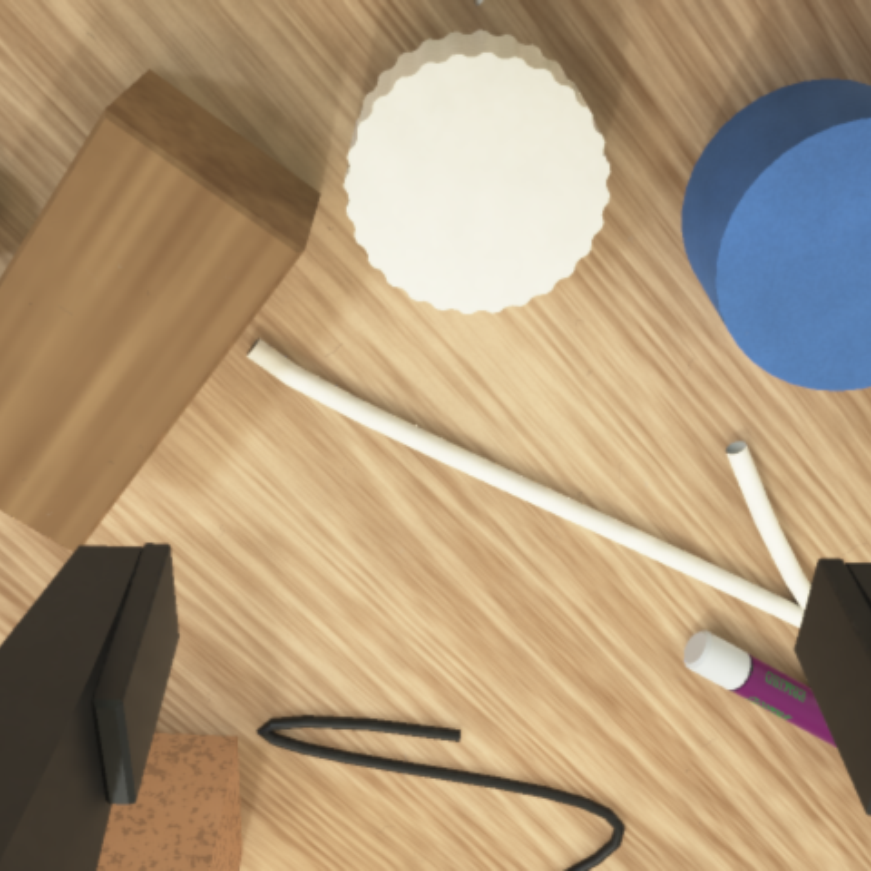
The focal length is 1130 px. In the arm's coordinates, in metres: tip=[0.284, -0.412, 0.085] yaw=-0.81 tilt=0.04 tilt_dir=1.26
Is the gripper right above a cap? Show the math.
Cap: at (476, 173)
Going straight down, the gripper lands at: (460, 206)
Offset right in the image ≈ 0.003 m
Offset up in the image ≈ 0.006 m
Image right, in the arm's axes = (cos(yaw), sin(yaw)) = (cos(-0.81), sin(-0.81)) = (0.689, -0.724)
Image up, in the arm's axes = (-sin(yaw), cos(yaw)) = (0.724, 0.689)
Move = offset right × image right + offset up × image up = 0.003 × (0.689, -0.724) + 0.006 × (0.724, 0.689) = (0.006, 0.002) m
New position = tip + move = (0.284, -0.412) + (0.006, 0.002) = (0.290, -0.410) m
Distance to move = √(0.006² + 0.002²) = 0.006 m
Lined up (within 0.02 m)? 0.006 < 0.02, so yes
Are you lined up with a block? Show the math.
Block: at (113, 313)
Going straight down, the gripper lands at: (460, 206)
Offset right in the image ≈ -0.064 m
Offset up in the image ≈ -0.019 m
Image right, in the arm's axes = (cos(yaw), sin(yaw)) = (cos(-0.81), sin(-0.81)) = (0.689, -0.724)
Image up, in the arm's axes = (-sin(yaw), cos(yaw)) = (0.724, 0.689)
Move = offset right × image right + offset up × image up = -0.064 × (0.689, -0.724) + (-0.019) × (0.724, 0.689) = (-0.058, 0.033) m
New position = tip + move = (0.284, -0.412) + (-0.058, 0.033) = (0.226, -0.379) m
Distance to move = √((-0.058)² + 0.033²) = 0.067 m
Lined up (within 0.02 m)? 0.067 ≥ 0.02, so no
